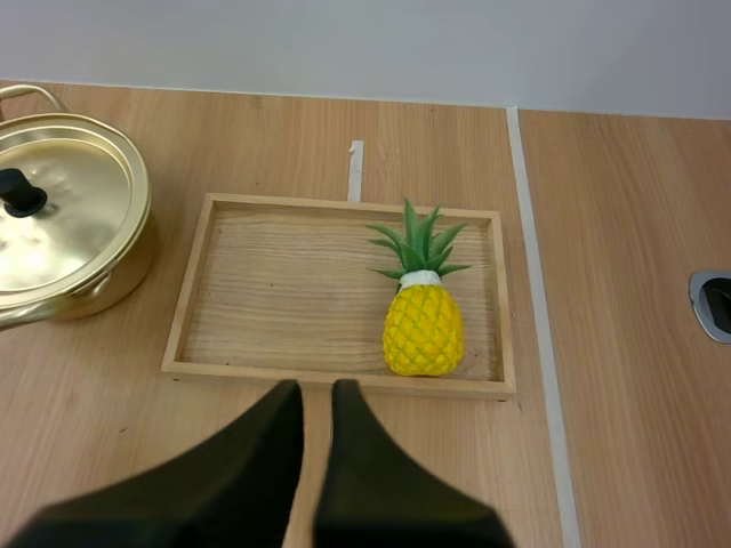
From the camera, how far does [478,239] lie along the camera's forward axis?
39.4 cm

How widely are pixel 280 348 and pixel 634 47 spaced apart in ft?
1.364

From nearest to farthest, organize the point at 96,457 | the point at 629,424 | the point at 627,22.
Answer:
the point at 96,457 < the point at 629,424 < the point at 627,22

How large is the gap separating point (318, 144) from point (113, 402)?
11.48 inches

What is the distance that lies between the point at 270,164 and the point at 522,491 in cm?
35.5

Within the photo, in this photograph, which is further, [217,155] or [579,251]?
[217,155]

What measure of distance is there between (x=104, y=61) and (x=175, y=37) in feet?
0.292

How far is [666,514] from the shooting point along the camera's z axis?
313 millimetres

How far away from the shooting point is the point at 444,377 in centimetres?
34.1

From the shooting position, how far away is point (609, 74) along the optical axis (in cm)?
43.2

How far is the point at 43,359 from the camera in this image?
0.346 m

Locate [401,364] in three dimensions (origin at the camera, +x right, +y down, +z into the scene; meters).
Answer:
(0.022, 0.059, 0.303)

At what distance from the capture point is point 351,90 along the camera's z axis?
0.465 meters

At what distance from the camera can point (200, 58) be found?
0.437 meters

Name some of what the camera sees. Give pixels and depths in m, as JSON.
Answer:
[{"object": "pineapple", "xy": [423, 329], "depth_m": 0.298}, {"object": "tray", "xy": [287, 297], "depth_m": 0.366}, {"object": "pot", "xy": [63, 218], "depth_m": 0.314}]

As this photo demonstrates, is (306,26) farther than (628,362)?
Yes

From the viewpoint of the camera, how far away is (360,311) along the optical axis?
0.363 m

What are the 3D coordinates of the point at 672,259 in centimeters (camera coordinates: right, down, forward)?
(27.6, -1.6, 40.1)
